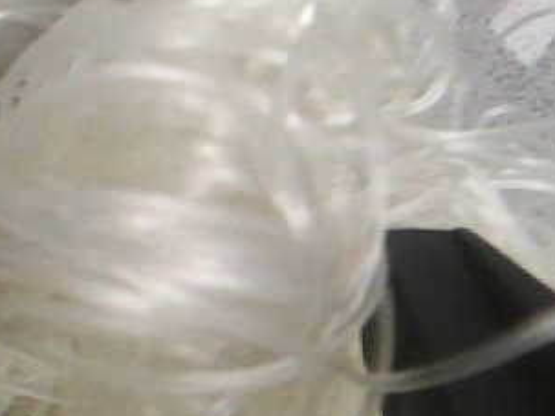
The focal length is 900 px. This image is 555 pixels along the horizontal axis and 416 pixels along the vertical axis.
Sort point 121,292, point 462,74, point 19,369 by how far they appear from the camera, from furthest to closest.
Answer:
point 462,74 > point 19,369 > point 121,292

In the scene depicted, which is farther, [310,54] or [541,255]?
[541,255]

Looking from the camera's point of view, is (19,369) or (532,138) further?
(532,138)

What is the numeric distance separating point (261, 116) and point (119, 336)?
0.033 meters

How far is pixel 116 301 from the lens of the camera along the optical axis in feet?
0.343

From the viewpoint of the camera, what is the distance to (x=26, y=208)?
10.6 cm

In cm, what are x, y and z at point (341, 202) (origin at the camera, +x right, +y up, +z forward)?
(0.8, 0.1, 11.9)

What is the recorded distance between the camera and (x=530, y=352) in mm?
91

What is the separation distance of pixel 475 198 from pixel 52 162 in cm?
7.9

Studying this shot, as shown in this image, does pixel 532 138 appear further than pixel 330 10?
Yes

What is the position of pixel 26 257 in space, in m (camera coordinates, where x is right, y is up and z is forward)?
(-0.029, -0.006, 0.104)

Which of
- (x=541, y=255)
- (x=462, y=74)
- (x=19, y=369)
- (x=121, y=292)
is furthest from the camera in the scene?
(x=462, y=74)

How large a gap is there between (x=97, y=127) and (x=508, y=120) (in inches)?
7.95

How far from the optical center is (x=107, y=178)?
11.2 centimetres

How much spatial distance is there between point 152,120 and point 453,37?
0.624 feet

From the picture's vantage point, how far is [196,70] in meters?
0.114

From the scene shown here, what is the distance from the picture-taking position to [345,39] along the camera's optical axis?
141 mm

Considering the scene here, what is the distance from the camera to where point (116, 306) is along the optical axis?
0.343 ft

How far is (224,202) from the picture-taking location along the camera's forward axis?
11.1cm

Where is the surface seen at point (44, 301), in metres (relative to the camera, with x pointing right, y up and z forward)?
(-0.027, -0.011, 0.104)

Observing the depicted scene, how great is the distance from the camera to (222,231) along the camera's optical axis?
0.355 feet

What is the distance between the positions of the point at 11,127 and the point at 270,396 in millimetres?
47

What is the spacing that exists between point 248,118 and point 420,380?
3.8 centimetres
